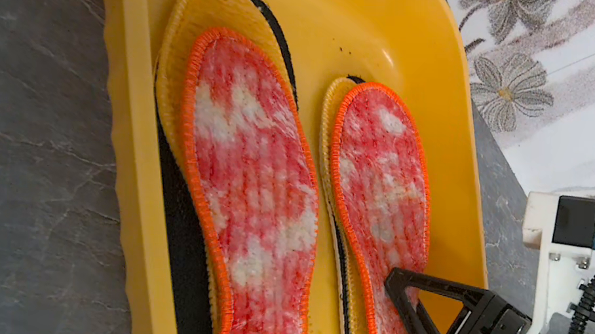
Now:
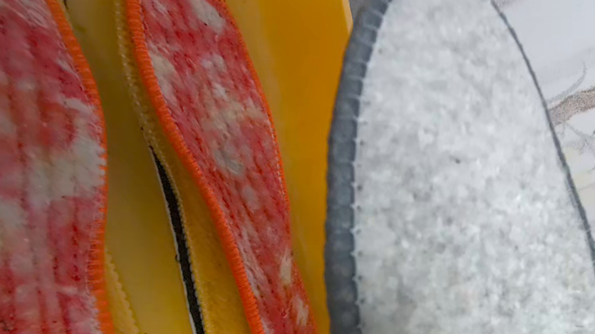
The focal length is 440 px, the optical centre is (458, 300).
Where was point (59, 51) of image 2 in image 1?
[299, 153]
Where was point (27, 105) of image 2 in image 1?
[281, 189]
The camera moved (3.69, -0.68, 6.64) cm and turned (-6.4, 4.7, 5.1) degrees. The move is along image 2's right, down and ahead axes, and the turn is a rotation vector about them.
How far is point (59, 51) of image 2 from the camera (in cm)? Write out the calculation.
Match in image 1: (299, 153)
Lens distortion: small, but non-square pixels can throw off triangulation
Depth by eye ≈ 17.3 cm
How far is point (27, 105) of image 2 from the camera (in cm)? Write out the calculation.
Match in image 1: (281, 189)
Lens distortion: small, but non-square pixels can throw off triangulation
Depth by eye ≈ 16.2 cm
